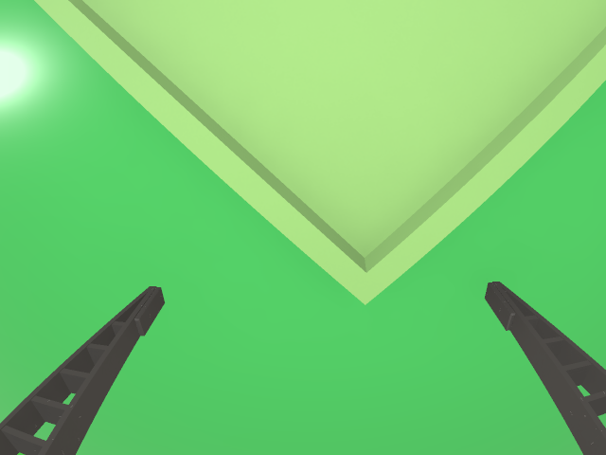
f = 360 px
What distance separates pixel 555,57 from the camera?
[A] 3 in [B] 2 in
A
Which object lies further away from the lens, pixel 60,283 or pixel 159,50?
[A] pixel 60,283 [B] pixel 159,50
A
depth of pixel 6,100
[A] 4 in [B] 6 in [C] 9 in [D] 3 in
A
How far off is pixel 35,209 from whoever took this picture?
5 in
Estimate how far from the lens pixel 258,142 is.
4 in
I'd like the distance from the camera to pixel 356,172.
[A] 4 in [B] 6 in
A
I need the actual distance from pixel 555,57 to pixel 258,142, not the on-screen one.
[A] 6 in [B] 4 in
B
